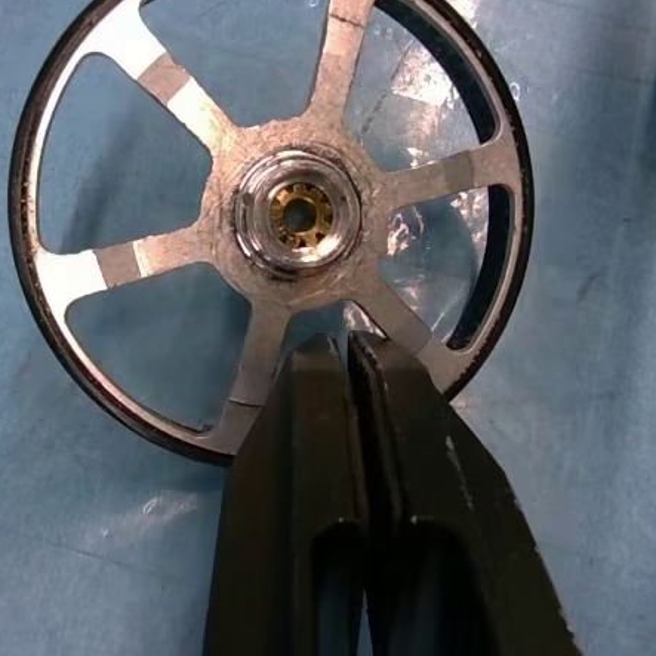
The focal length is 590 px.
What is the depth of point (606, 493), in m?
0.114
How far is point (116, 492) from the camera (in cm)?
11.7
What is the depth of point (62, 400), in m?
0.121
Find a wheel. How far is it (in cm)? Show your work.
Position in the image: (296, 208)
Opposite edges: (16, 262), (517, 112)
Size in pixels = sqrt((517 - 16)**2 + (262 - 112)**2) = 523 px
Physical size ~ 8.6 cm
Distance = focal length * physical size / size in pixels = 590 * 8.6 / 523 = 9.7 cm
